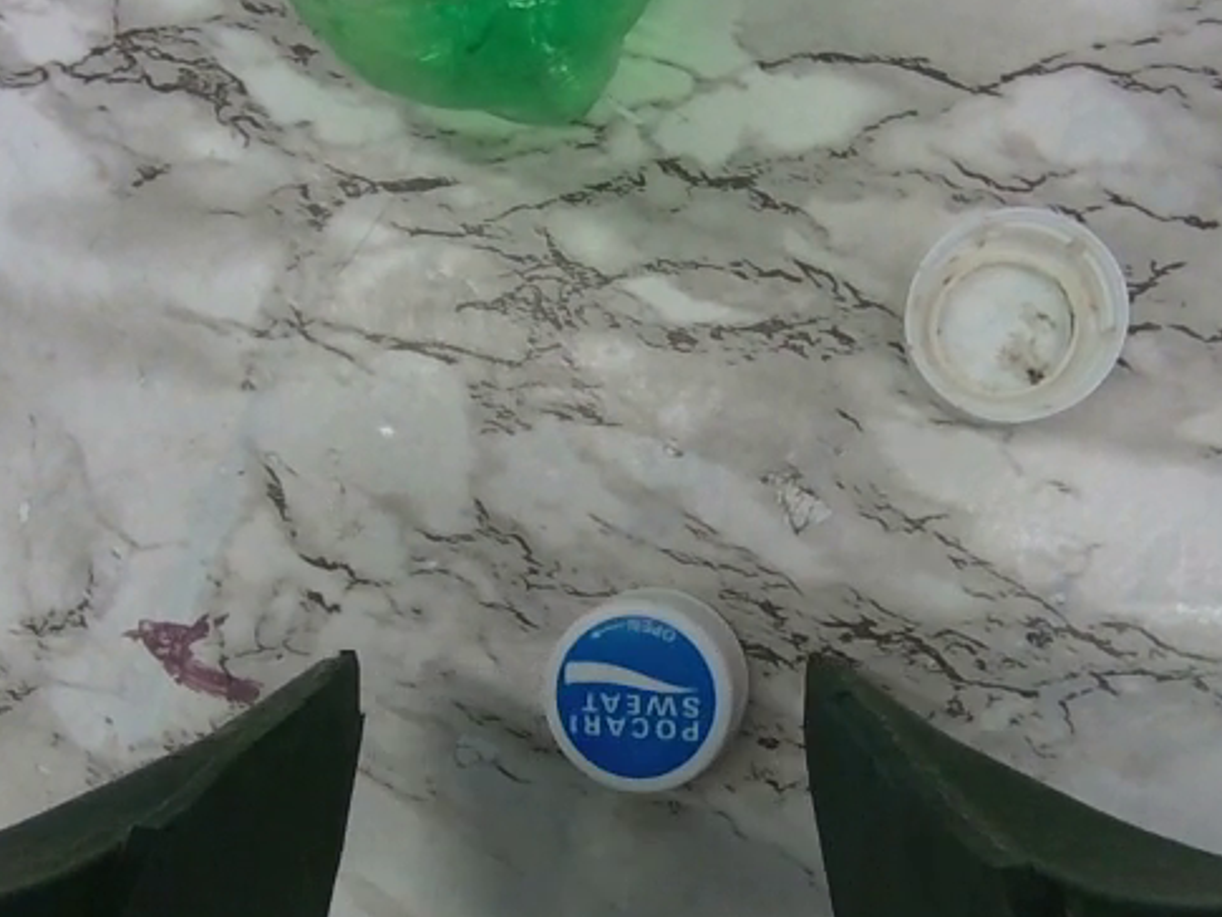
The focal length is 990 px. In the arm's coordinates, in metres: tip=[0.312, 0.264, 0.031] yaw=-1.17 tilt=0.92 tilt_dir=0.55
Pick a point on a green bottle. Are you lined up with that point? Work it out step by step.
Green bottle: at (507, 31)
Where the gripper would land if lowered vertically: (586, 685)
Offset right in the image ~ -0.005 m
Offset up in the image ~ 0.092 m
Image right, in the arm's axes = (cos(yaw), sin(yaw)) = (cos(-1.17), sin(-1.17)) = (0.390, -0.921)
Image up, in the arm's axes = (-sin(yaw), cos(yaw)) = (0.921, 0.390)
Move = offset right * image right + offset up * image up = -0.005 * (0.390, -0.921) + 0.092 * (0.921, 0.390) = (0.083, 0.040) m
New position = tip + move = (0.312, 0.264) + (0.083, 0.040) = (0.395, 0.304) m
Length of the move = sqrt(0.083**2 + 0.040**2) = 0.092 m
Lined up (within 0.02 m)? 0.092 >= 0.02, so no
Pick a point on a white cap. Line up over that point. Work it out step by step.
White cap: at (1016, 298)
Where the gripper would land if lowered vertically: (586, 685)
Offset right in the image ~ 0.066 m
Offset up in the image ~ 0.058 m
Image right, in the arm's axes = (cos(yaw), sin(yaw)) = (cos(-1.17), sin(-1.17)) = (0.390, -0.921)
Image up, in the arm's axes = (-sin(yaw), cos(yaw)) = (0.921, 0.390)
Move = offset right * image right + offset up * image up = 0.066 * (0.390, -0.921) + 0.058 * (0.921, 0.390) = (0.079, -0.038) m
New position = tip + move = (0.312, 0.264) + (0.079, -0.038) = (0.391, 0.226) m
Length of the move = sqrt(0.079**2 + (-0.038)**2) = 0.088 m
Lined up already (within 0.02 m)? 0.088 >= 0.02, so no
